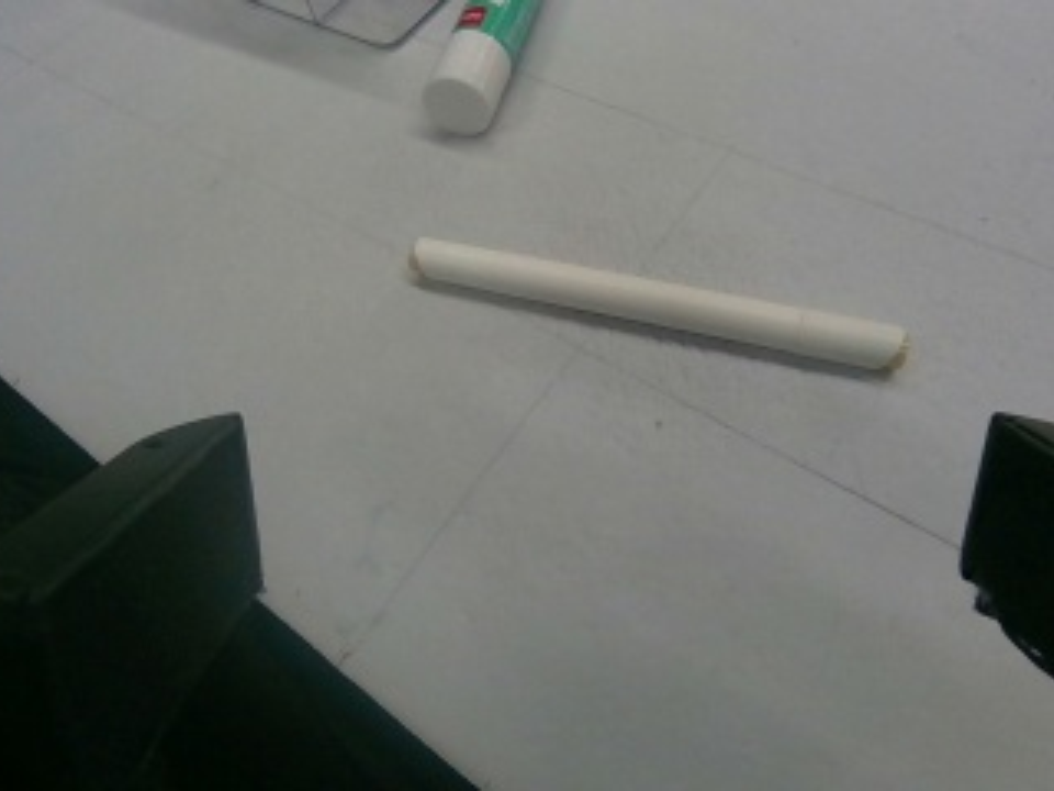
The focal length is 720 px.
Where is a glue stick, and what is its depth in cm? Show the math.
Location: (469, 84)
Endpoints: (450, 47), (508, 72)
Apparent span = sqrt((508 - 450)^2 + (72 - 47)^2) = 63 px
Real span: about 2.1 cm
Distance from the camera = focal length * real span / apparent span = 720 * 2.1 / 63 = 24.0 cm
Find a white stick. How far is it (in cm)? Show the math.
Location: (864, 344)
Endpoints: (414, 258), (905, 351)
Apparent span = sqrt((905 - 414)^2 + (351 - 258)^2) = 500 px
Real span: about 14.6 cm
Distance from the camera = focal length * real span / apparent span = 720 * 14.6 / 500 = 21.0 cm
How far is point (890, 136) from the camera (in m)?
0.24
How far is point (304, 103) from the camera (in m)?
0.29
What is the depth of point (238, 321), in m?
0.24
